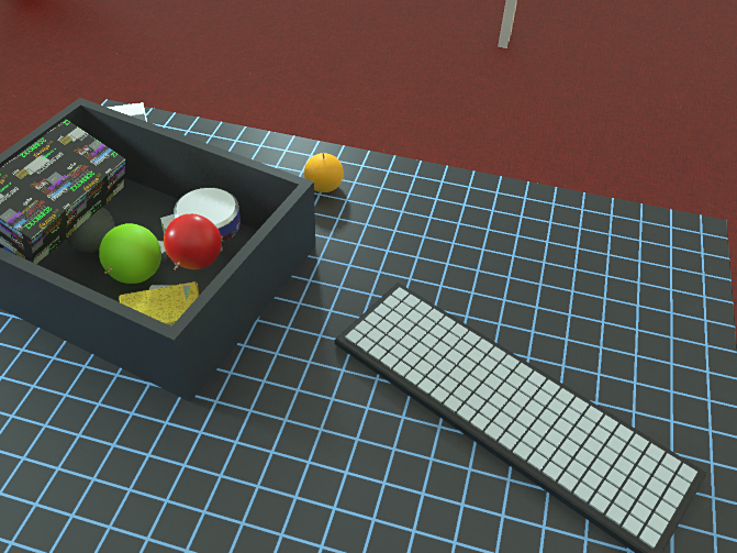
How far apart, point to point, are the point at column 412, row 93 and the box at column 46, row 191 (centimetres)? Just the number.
198.3

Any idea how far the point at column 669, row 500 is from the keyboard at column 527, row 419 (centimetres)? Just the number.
16.8

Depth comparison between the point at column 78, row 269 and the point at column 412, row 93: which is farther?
point at column 412, row 93

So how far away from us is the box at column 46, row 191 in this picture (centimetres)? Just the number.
91.1

